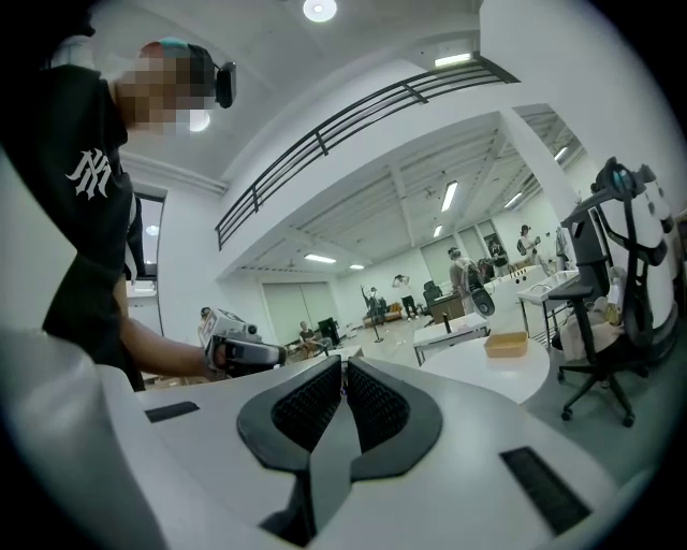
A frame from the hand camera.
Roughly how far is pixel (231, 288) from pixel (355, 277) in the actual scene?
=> 13.8 feet.
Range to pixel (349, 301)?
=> 20.6 feet.
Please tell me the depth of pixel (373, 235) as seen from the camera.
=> 14.1 feet.
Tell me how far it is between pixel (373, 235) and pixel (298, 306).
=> 10.3 feet.
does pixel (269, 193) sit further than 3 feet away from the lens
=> Yes.
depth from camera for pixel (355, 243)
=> 14.7 feet.
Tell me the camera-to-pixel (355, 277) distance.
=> 20.3 feet.
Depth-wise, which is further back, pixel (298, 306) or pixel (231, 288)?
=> Pixel (298, 306).
